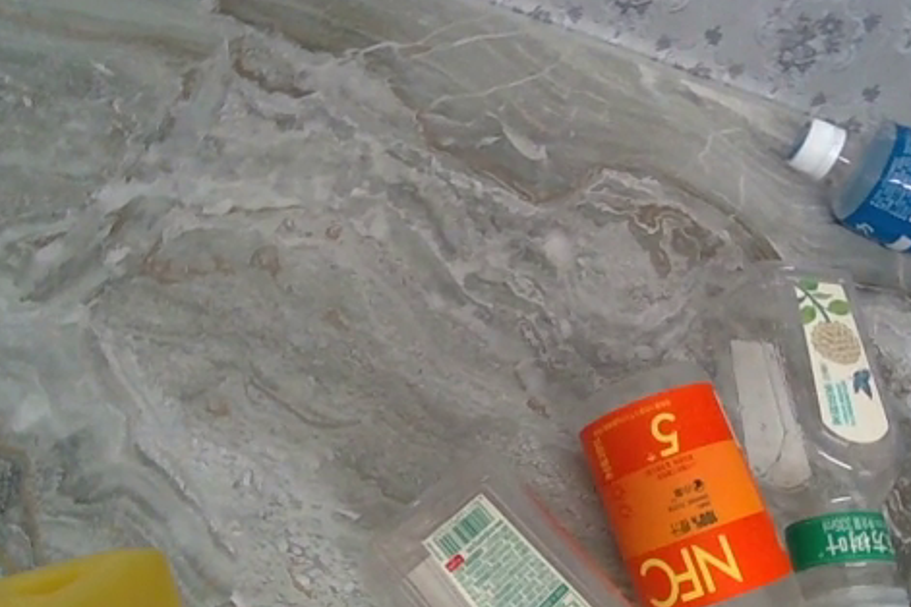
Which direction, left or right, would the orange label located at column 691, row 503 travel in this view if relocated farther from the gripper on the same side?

right

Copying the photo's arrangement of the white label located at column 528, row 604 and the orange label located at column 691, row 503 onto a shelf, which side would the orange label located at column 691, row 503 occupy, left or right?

right

